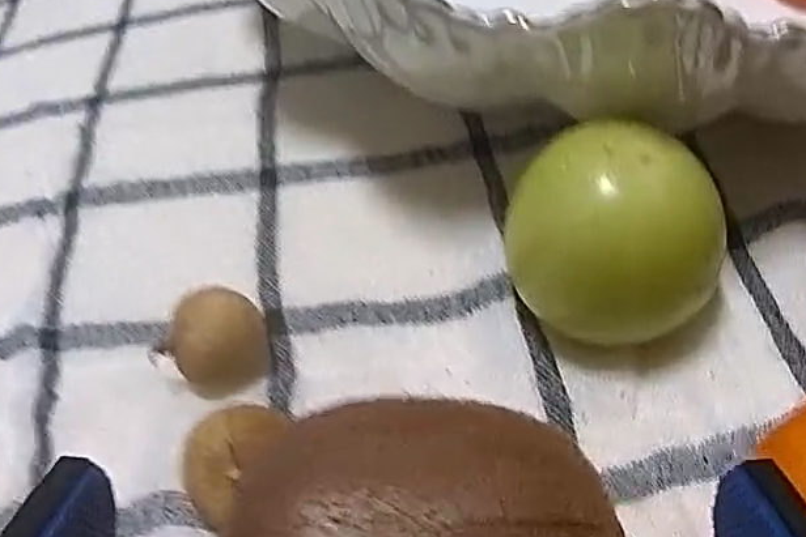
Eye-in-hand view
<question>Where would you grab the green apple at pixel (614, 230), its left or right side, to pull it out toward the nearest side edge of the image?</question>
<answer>Right.</answer>
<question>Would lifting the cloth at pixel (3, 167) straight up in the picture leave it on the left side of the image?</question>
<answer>Yes.</answer>
